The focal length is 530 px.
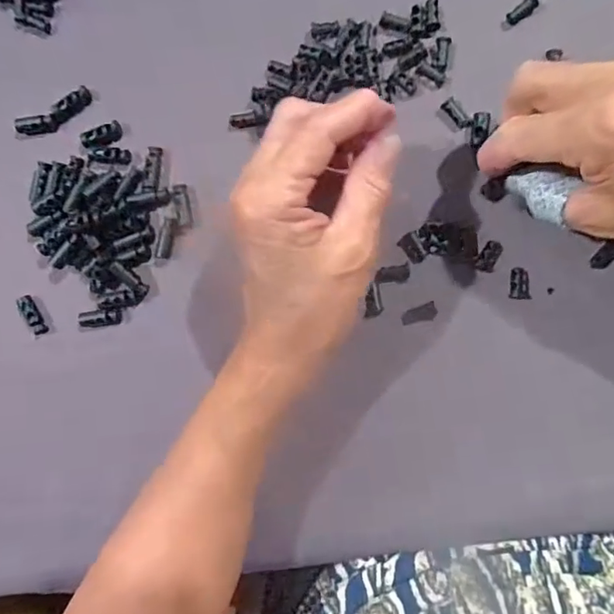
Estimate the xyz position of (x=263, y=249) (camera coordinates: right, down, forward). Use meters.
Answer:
(-0.018, -0.024, 0.221)

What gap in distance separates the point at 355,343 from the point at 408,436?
60mm

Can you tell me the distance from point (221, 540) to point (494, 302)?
0.191 meters

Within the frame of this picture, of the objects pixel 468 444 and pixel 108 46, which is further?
pixel 108 46

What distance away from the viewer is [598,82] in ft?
0.705

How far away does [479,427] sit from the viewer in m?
0.291

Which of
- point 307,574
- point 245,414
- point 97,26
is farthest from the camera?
point 97,26

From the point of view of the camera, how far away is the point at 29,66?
493 millimetres

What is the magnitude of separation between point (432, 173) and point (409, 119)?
0.033m

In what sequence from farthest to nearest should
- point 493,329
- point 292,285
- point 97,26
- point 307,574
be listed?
point 97,26 → point 307,574 → point 493,329 → point 292,285

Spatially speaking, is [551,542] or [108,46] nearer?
[551,542]

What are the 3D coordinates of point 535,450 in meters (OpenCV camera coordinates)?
(0.122, 0.076, 0.282)

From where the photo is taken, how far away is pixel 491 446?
11.36 inches

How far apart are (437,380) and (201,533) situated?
149 millimetres

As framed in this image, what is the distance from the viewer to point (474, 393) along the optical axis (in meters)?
0.292

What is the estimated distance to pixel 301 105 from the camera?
234 millimetres

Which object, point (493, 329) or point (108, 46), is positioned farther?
point (108, 46)

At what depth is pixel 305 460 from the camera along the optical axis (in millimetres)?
294

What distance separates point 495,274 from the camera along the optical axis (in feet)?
0.942

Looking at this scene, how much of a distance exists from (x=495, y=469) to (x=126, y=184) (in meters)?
0.266

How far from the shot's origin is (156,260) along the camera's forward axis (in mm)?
318

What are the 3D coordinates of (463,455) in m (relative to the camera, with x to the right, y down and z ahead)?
(0.087, 0.082, 0.292)

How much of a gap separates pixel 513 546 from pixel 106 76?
576 millimetres
